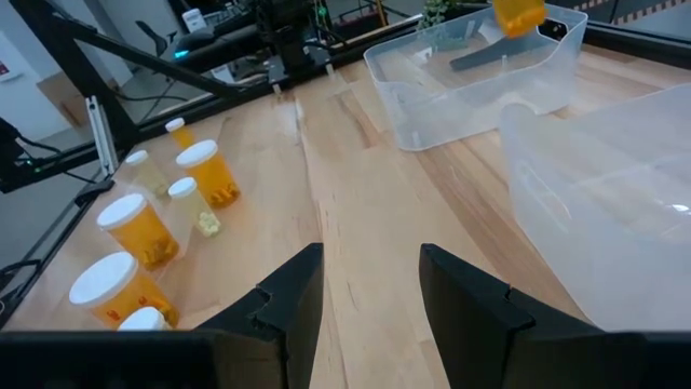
1. If you faced the camera, which of your ears, left or right, would be nearer to the small pale bottle at pixel column 184, row 192?
a: right
b: left
a
2. If I pad the canvas so the small pale bottle at pixel column 184, row 192 ends up centred, which side needs no padding, right or left?
a: right
b: left
a
